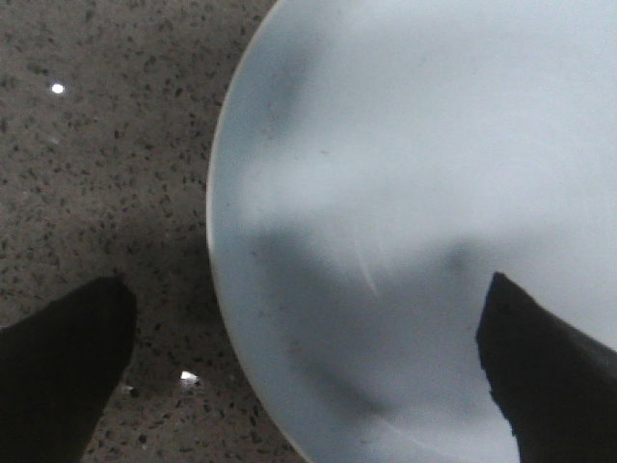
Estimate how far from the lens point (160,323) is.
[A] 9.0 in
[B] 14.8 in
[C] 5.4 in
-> [C]
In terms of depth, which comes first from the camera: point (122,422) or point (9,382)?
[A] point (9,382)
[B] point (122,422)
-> [A]
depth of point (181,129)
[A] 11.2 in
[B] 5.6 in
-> [B]
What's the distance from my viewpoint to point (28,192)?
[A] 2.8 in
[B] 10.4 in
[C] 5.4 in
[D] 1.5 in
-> [C]
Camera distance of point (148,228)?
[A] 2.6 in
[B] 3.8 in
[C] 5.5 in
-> [C]
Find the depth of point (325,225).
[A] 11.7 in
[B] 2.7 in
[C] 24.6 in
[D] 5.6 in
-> [D]
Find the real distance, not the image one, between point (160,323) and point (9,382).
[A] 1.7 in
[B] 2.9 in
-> [B]
